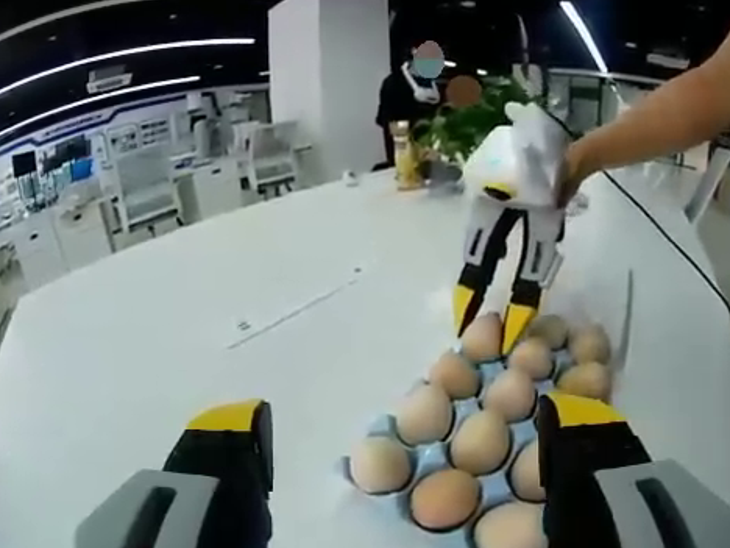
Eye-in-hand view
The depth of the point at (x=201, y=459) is 0.072 metres.
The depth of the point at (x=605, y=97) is 4.159 metres.
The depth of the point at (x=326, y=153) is 2.936 metres.
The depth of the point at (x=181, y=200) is 2.267 metres.
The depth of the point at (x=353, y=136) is 3.055 metres.
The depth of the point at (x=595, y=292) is 0.379 metres.
